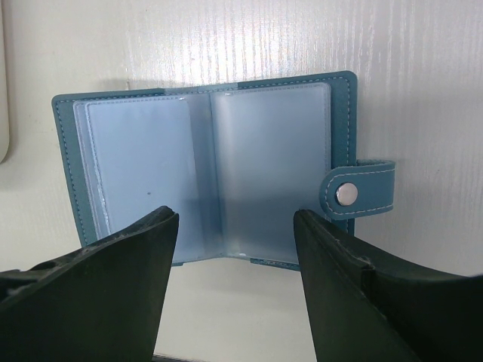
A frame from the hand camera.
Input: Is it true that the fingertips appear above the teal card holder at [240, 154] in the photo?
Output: No.
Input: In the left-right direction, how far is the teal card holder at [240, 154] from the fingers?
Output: 3 mm to the right or so.
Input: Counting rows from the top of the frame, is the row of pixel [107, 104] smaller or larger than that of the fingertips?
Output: The row number is smaller for pixel [107, 104].
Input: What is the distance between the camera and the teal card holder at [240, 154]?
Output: 150 mm.
